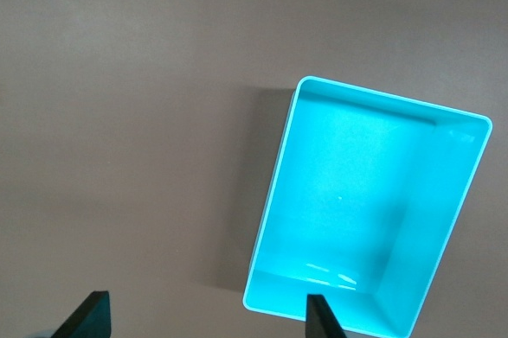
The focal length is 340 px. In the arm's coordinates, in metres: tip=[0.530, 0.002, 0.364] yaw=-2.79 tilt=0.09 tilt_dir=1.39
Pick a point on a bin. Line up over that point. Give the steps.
Bin: pixel (370, 205)
Going straight down, the gripper lands at: (234, 171)
Error right in the image ≈ 0.211 m
Error up in the image ≈ -0.054 m
Image right, in the arm's axes = (cos(yaw), sin(yaw)) = (cos(-2.79), sin(-2.79)) = (-0.939, -0.344)
Image up, in the arm's axes = (-sin(yaw), cos(yaw)) = (0.344, -0.939)
Move = error right × image right + error up × image up = 0.211 × (-0.939, -0.344) + (-0.054) × (0.344, -0.939) = (-0.217, -0.022) m
Target = tip + move = (0.530, 0.002) + (-0.217, -0.022) = (0.313, -0.020) m
Distance to move = √((-0.217)² + (-0.022)²) = 0.218 m
Lined up before the move (within 0.02 m)? 0.218 ≥ 0.02, so no
